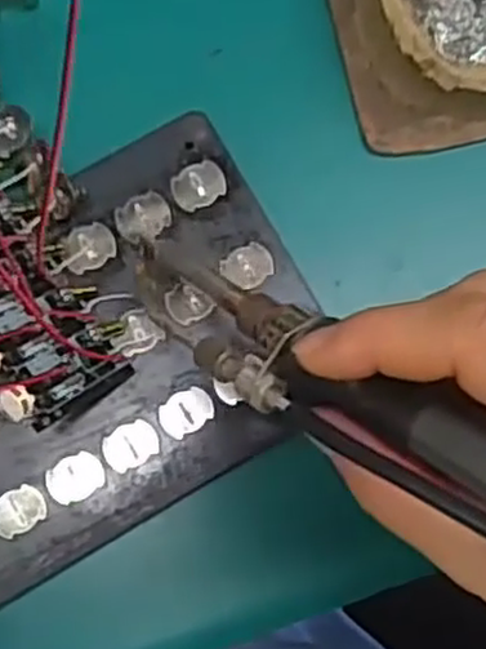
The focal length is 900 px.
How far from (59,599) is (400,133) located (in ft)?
0.675

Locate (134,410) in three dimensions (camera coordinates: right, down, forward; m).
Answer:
(-0.036, 0.029, 0.301)

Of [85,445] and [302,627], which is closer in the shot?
[85,445]

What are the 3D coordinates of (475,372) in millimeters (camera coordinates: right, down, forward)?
(51, 10, 195)

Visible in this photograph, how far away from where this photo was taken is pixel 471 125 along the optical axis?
330mm

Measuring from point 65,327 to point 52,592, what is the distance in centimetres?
9.9

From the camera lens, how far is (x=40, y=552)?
293mm

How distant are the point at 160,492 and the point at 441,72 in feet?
0.542

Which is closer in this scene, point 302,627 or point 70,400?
point 70,400

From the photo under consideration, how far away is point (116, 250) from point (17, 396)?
65 mm

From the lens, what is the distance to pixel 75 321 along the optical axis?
11.52 inches

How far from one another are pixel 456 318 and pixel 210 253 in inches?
5.00

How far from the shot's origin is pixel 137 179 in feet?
1.029

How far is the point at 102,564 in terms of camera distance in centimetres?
32.5

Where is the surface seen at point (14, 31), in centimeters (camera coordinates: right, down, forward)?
(-7.8, -10.0, 33.1)

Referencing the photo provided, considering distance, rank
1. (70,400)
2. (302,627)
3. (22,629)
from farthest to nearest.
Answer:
(302,627) > (22,629) > (70,400)

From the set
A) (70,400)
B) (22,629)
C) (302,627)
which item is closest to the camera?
(70,400)

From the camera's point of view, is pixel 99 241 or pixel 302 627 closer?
pixel 99 241

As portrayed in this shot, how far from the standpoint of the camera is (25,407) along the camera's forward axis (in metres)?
0.270

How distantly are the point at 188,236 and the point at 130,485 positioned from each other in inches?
3.35

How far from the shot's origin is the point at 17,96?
1.065ft

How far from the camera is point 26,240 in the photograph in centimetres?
29.8

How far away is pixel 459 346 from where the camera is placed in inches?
7.73
